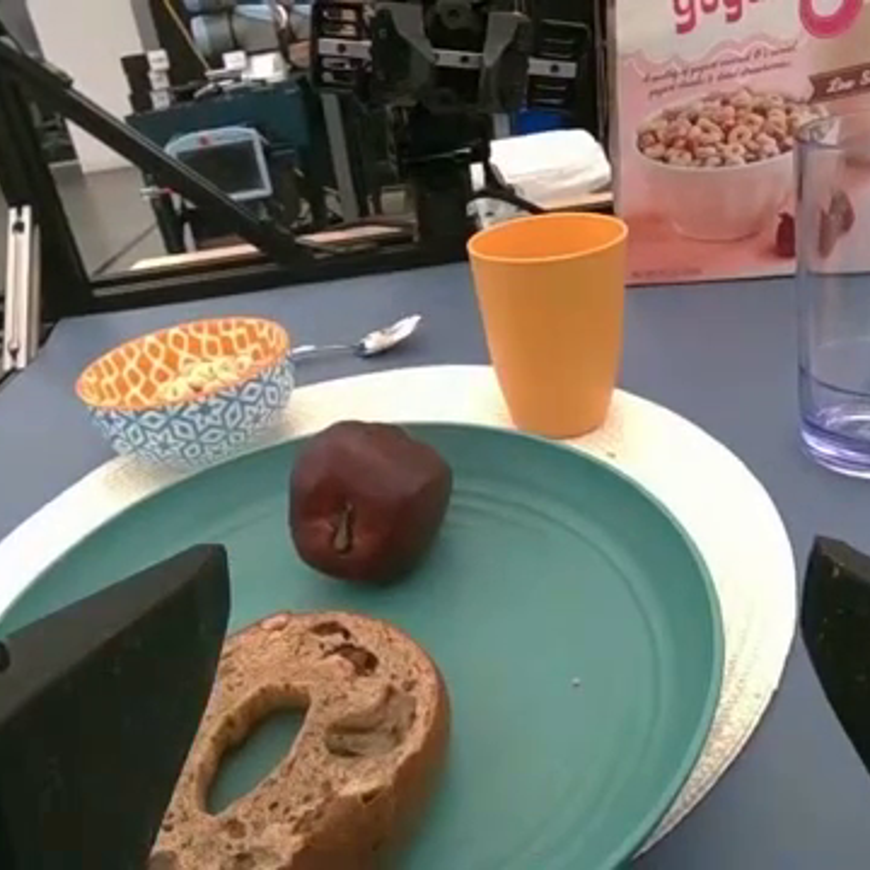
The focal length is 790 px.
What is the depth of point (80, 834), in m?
0.072
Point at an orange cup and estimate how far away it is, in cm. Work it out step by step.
Location: (535, 298)
Edges: (484, 325), (622, 325)
Size in the image = 622 - 484 = 138 px
Actual size: about 6.8 cm
Depth = focal length * actual size / size in the image = 790 * 6.8 / 138 = 38.9 cm
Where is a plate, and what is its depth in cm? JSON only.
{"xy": [557, 600], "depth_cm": 29.5}
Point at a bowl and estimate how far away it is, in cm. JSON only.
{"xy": [206, 361], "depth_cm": 48.2}
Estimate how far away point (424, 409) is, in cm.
46.6
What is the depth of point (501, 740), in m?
0.241
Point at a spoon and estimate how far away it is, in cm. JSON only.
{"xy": [385, 339], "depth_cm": 55.5}
